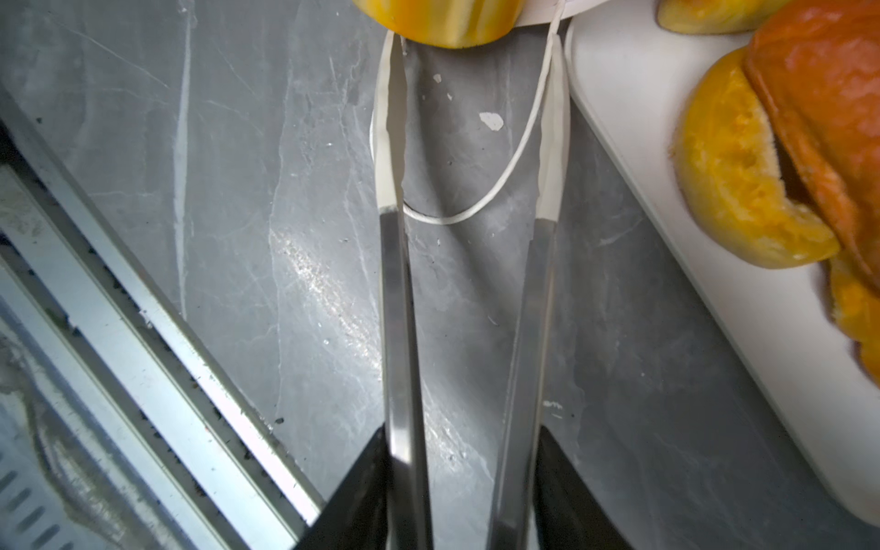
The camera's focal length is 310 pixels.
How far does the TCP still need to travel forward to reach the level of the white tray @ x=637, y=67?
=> 13.0cm
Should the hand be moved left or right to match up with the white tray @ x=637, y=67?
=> right
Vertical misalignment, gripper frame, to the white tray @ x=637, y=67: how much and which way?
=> 10.2cm up
